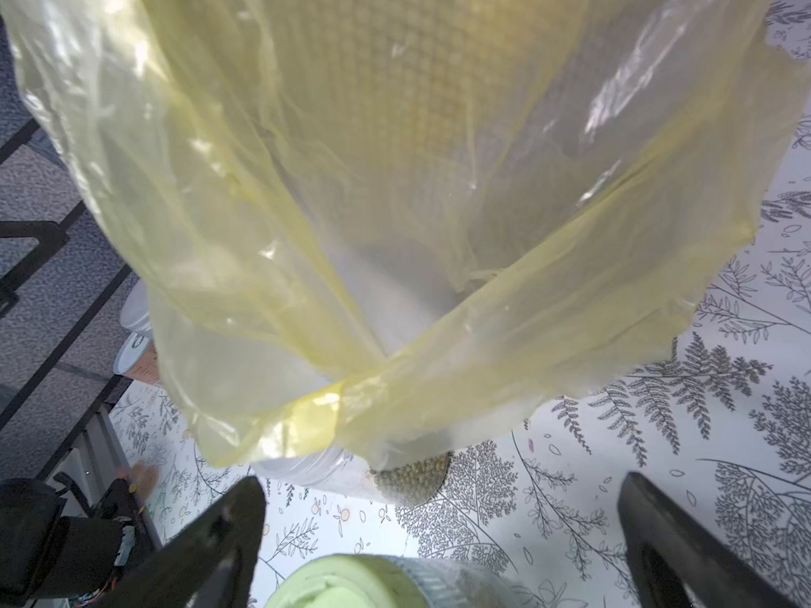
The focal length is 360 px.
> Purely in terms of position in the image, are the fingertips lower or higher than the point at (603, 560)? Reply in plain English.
In the image, the fingertips appear higher than the point at (603, 560).
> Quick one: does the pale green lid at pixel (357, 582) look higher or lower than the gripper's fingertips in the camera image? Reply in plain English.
The pale green lid at pixel (357, 582) is lower in the camera image.
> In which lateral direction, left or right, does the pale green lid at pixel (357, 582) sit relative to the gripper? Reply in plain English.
left
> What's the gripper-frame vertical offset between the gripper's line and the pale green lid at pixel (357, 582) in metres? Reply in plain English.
About 0.050 m down.
